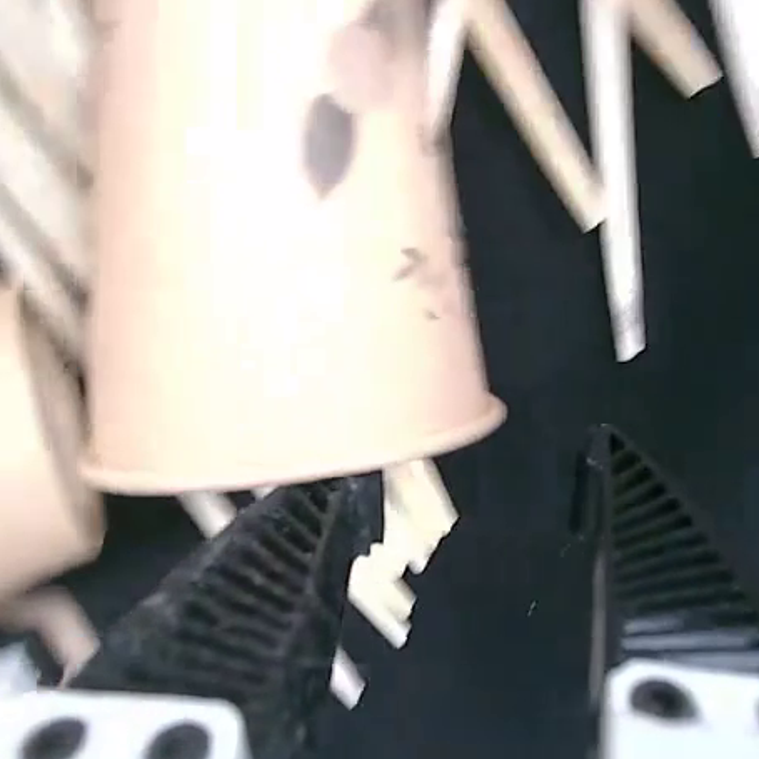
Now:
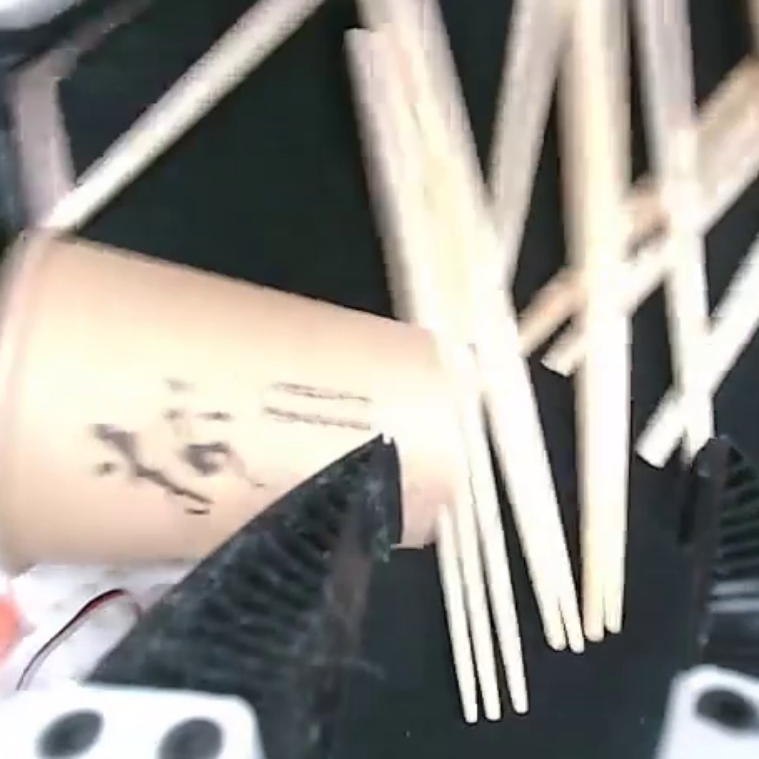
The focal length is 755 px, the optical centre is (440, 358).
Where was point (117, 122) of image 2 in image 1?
out of view
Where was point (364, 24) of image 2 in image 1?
out of view
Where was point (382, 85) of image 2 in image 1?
out of view
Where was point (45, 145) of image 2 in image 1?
out of view
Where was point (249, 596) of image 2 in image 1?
on the gripper
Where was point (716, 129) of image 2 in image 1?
out of view
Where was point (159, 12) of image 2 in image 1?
out of view
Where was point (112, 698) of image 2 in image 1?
on the gripper
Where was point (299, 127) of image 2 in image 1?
out of view
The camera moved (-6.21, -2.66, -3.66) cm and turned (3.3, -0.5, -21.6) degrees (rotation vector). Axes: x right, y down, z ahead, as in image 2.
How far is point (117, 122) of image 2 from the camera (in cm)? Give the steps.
Same point in image 1: out of view, so can't triangulate
Estimated depth ~ 18.4 cm
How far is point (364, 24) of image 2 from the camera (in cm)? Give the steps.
Same point in image 1: out of view, so can't triangulate
Estimated depth ~ 18.9 cm
